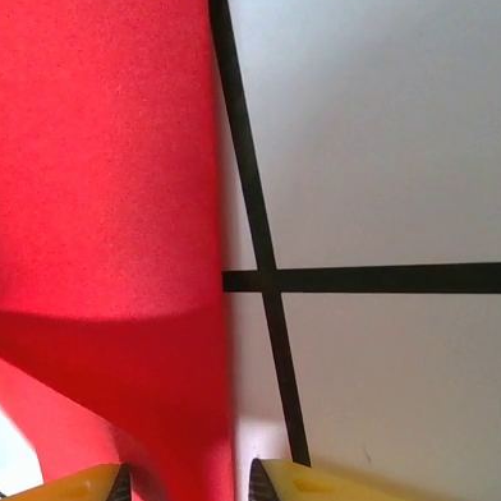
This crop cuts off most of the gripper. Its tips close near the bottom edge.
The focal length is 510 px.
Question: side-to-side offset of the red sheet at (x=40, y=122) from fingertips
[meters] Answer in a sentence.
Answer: Compared with the fingertips, the red sheet at (x=40, y=122) sits off to the side by 0.031 meters left.

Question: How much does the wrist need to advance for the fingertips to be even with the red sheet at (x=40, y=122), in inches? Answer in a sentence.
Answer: In the pointing direction, the distance still to close between the jaws and the red sheet at (x=40, y=122) is 1.7 inches.

